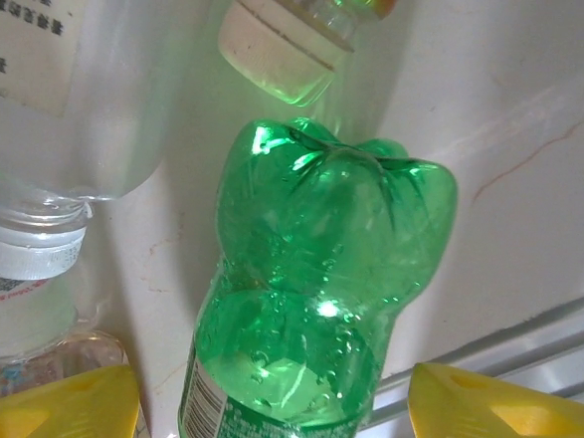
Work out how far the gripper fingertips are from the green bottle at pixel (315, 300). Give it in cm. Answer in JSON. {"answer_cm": 2.3}
